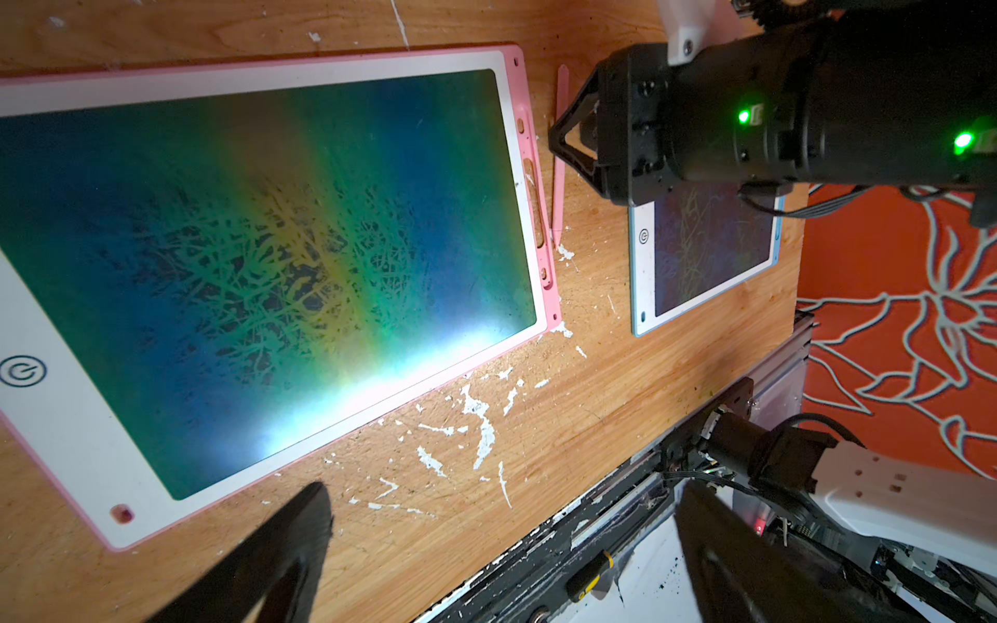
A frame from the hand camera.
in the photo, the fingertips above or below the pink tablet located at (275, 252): below
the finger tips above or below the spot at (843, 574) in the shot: above
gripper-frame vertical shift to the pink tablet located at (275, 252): 29 mm up
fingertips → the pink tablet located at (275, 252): 163 mm
